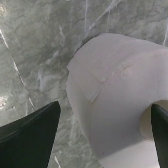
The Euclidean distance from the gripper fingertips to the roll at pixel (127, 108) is 2.4 cm.
